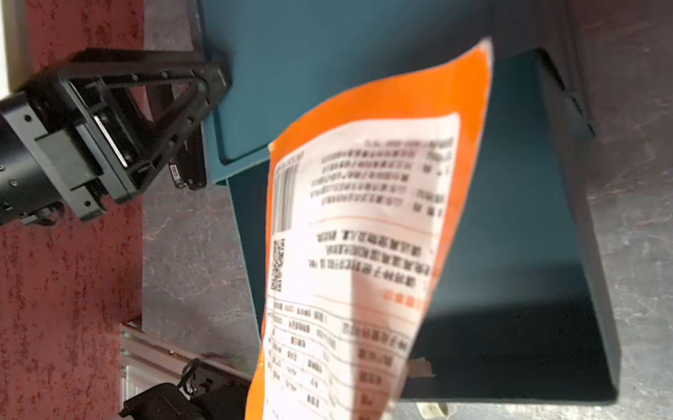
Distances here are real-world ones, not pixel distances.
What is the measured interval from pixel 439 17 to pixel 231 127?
0.433 ft

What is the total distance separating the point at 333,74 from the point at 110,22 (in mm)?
686

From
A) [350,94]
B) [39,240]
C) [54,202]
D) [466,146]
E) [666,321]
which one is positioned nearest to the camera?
[466,146]

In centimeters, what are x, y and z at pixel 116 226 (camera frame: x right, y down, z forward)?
(-37.9, 2.8, 75.0)

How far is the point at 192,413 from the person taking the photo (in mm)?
460

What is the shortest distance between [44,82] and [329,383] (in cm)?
22.1

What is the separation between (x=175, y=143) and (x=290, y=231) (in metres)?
0.17

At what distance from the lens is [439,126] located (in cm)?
9.4

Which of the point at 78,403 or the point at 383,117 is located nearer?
the point at 383,117

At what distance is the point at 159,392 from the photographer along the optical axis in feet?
1.56

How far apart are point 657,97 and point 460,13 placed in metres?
0.23

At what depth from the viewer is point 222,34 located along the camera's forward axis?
0.27 metres

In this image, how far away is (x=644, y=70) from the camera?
327 mm

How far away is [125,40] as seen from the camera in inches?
30.19

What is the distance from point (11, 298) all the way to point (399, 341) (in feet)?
2.39

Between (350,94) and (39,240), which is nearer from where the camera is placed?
(350,94)

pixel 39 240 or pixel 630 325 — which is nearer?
pixel 630 325

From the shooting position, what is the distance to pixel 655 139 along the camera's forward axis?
1.049 feet

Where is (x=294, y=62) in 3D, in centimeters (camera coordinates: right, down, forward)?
(-2.2, -7.0, 23.2)

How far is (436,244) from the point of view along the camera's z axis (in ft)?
0.28

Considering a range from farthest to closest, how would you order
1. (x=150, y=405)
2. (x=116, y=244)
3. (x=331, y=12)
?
(x=116, y=244) > (x=150, y=405) > (x=331, y=12)

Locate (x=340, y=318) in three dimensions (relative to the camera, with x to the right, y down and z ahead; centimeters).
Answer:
(0.1, 2.3, 9.4)

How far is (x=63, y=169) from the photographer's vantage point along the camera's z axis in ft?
0.75
